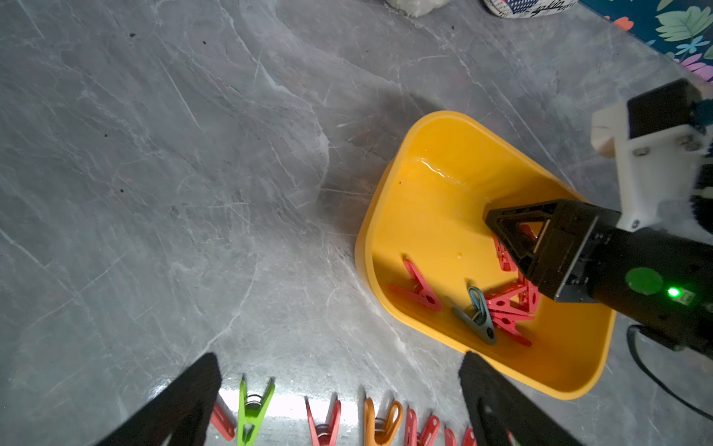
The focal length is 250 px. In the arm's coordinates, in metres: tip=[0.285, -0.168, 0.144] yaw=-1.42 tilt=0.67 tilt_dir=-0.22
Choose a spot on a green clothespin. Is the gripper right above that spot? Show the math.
Green clothespin: at (253, 404)
Going straight down, the gripper lands at: (304, 308)
Offset right in the image ≈ -0.039 m
Offset up in the image ≈ -0.070 m
Image right, in the arm's axes = (cos(yaw), sin(yaw)) = (cos(-1.42), sin(-1.42)) = (0.150, -0.989)
Image up, in the arm's axes = (-sin(yaw), cos(yaw)) = (0.989, 0.150)
Move = offset right · image right + offset up · image up = -0.039 · (0.150, -0.989) + (-0.070) · (0.989, 0.150) = (-0.075, 0.028) m
New position = tip + move = (0.285, -0.168) + (-0.075, 0.028) = (0.210, -0.140) m
Distance to move = √((-0.075)² + 0.028²) = 0.080 m
Lined up (within 0.02 m)? 0.080 ≥ 0.02, so no
